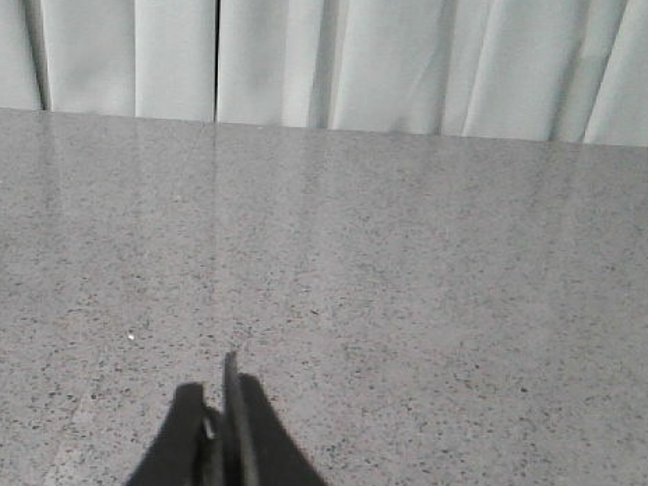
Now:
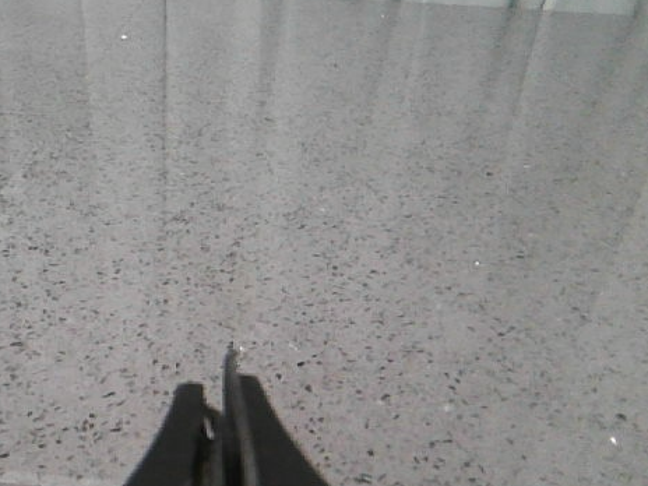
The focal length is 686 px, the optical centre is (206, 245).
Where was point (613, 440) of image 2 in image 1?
out of view
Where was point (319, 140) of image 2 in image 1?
[362, 340]
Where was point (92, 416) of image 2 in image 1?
out of view
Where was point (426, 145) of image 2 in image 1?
[465, 347]
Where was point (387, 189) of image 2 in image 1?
[427, 409]
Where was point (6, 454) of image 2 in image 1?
out of view
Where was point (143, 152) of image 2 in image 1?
[198, 361]
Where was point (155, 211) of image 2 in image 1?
hidden
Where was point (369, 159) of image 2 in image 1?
[410, 367]
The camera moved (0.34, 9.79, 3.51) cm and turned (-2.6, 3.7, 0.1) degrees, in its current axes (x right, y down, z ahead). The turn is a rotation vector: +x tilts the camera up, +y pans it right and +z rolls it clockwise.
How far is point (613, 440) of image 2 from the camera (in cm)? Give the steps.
Same point in image 1: out of view, so can't triangulate
Depth ≈ 20.3 cm
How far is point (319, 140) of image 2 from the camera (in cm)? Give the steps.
Same point in image 1: (362, 340)
Lens distortion: small
With the camera's turn undone = (362, 340) rotated by (2.6, -3.7, -0.1) degrees = (315, 307)
Parallax in y = 307 − 140 = 167 px
Pixels from centre = 307 − 245 = 62 px
Depth = (focal length × move down − pixels from centre × move ahead) ÷ parallax = (686 × 9.79 − 62 × 3.51) ÷ 167 = (6715.94 − 217.62) ÷ 167 = 6498.32 ÷ 167 = 38.9 cm
